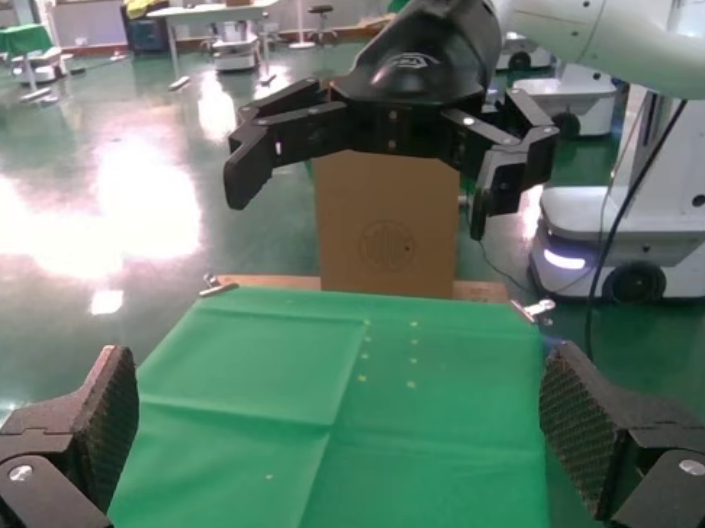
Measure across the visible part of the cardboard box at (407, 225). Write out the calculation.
Physical span ≈ 42.0 cm
Endpoints: (316, 223), (457, 227)
Apparent span = √((457 - 316)² + (227 - 223)²) = 141 px
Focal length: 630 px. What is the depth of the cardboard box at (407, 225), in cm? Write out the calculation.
Distance = focal length × physical span / apparent span = 630 × 42.0 / 141 = 187.7 cm
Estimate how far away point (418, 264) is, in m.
1.97
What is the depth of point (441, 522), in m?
0.70
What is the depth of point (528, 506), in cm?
72.5
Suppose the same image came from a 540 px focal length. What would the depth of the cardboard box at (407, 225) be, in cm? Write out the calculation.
Distance = focal length × physical span / apparent span = 540 × 42.0 / 141 = 160.9 cm
